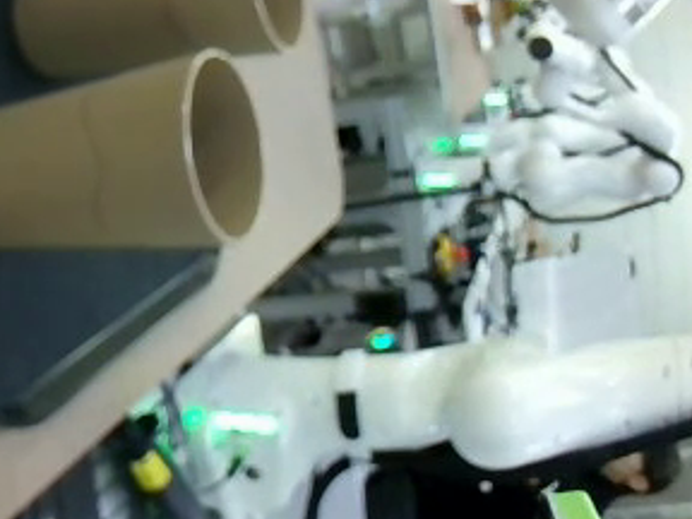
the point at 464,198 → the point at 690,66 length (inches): 115.3
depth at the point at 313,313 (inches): 107.2
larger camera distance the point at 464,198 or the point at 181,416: point at 464,198
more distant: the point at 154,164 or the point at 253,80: point at 253,80
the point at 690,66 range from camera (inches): 183.6
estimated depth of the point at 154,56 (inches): 18.3
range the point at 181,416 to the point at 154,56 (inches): 22.1
